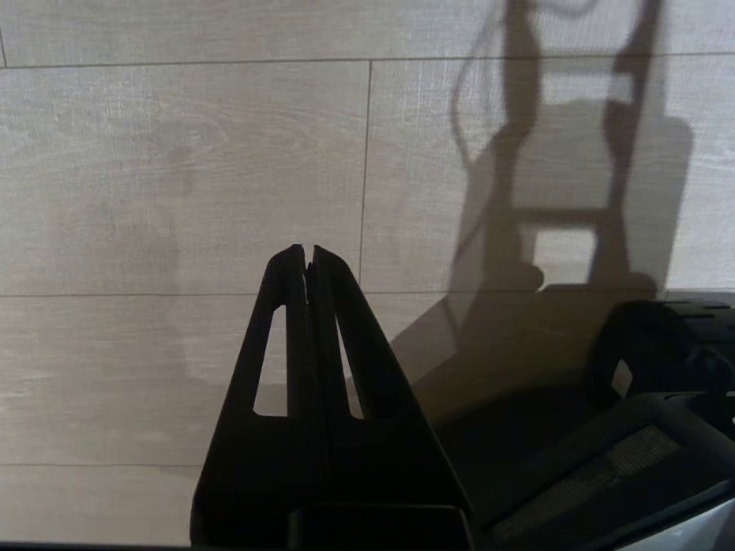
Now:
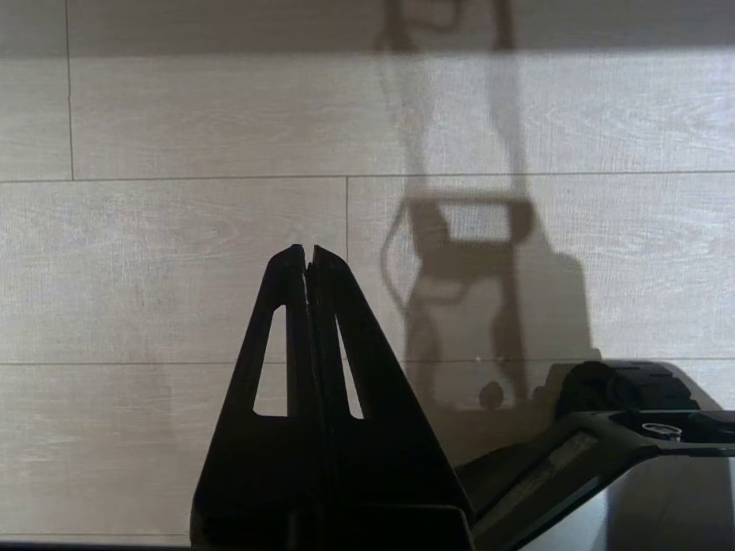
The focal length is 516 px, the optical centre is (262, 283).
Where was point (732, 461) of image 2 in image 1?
out of view
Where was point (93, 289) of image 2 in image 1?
[51, 210]
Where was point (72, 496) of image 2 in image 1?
[56, 431]
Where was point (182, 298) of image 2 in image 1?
[161, 220]
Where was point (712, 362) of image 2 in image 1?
out of view
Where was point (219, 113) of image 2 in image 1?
out of view
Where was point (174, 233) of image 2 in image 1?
[146, 138]
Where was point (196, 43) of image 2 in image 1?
out of view
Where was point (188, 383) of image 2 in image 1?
[174, 316]
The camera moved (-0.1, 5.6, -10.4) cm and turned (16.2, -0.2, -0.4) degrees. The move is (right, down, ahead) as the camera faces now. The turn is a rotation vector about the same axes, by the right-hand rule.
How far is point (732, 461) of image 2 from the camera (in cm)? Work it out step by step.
In image 1: out of view, so can't triangulate
Estimated depth ≈ 30.3 cm
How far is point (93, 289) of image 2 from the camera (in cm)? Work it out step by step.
In image 1: (51, 210)
Lens distortion: small
Corrected for the turn = (51, 210) rotated by (-16.2, 0.2, 0.4) degrees = (53, 355)
Parallax in y = 355 − 289 = 66 px
Pixels from centre = 355 − 283 = 72 px
Depth = (focal length × move down − pixels from centre × move ahead) ÷ parallax = (516 × 5.6 − 72 × (-10.4)) ÷ 66 = (2889.6 − (-748.8)) ÷ 66 = 3638.4 ÷ 66 = 55.1 cm
